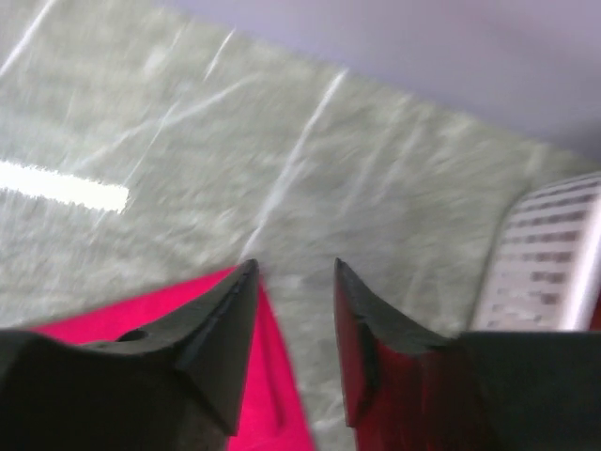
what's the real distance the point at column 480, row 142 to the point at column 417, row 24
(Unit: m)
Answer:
0.108 m
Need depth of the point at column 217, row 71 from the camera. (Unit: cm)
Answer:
20.4 cm
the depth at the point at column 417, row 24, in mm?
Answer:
178 mm
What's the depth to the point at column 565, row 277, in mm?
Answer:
185 mm
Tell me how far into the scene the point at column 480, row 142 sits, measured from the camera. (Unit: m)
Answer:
0.253 m
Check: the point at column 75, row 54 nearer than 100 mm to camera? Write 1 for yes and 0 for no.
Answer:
0
